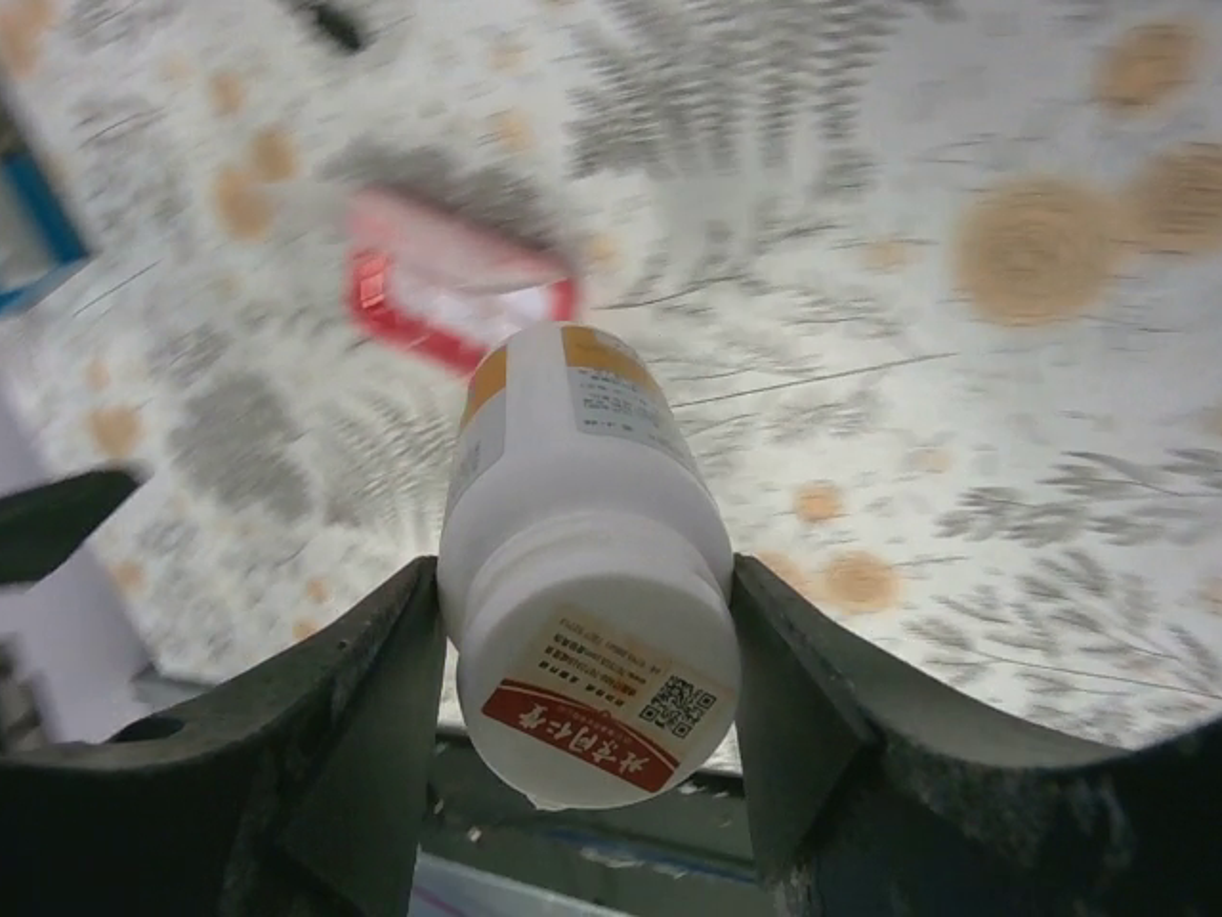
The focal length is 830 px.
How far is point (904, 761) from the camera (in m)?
0.065
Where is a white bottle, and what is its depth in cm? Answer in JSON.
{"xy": [585, 572], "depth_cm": 11.1}
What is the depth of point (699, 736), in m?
0.124
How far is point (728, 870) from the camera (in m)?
0.454
